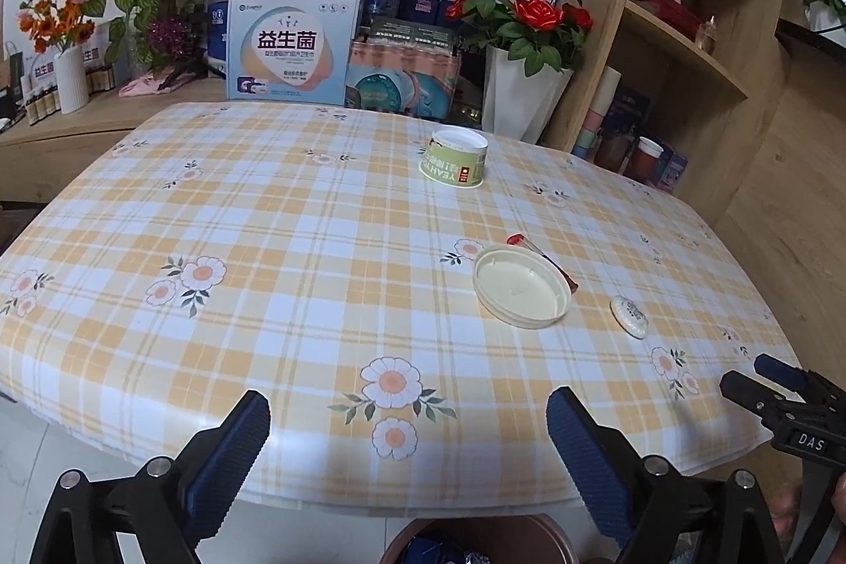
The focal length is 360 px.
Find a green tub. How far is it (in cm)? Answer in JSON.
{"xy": [454, 166], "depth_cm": 41.2}
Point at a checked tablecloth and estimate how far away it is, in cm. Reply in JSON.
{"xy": [290, 263], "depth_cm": 28.5}
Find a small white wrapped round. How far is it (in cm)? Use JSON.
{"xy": [630, 316], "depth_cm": 30.1}
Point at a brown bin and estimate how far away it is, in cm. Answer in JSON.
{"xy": [538, 557], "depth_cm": 38.6}
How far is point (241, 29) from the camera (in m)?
0.53
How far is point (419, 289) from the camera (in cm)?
29.3
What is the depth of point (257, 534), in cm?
49.8
